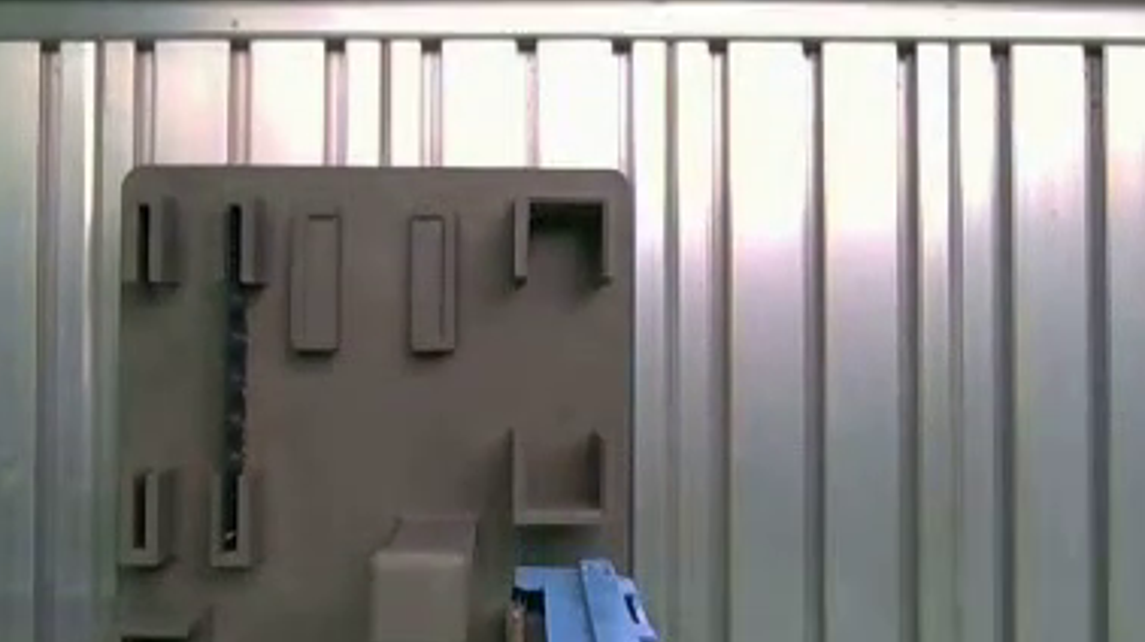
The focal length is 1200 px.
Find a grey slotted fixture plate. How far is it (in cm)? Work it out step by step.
Position in the image: (380, 440)
Edges: (116, 432), (631, 441)
Size in the image = √((631 − 116)² + (441 − 432)²) = 515 px
True size ≈ 20.8 cm
Distance = focal length × true size ÷ size in the image = 1200 × 20.8 ÷ 515 = 48.5 cm
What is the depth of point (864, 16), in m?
0.50
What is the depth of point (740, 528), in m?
0.49
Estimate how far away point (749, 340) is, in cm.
49.7
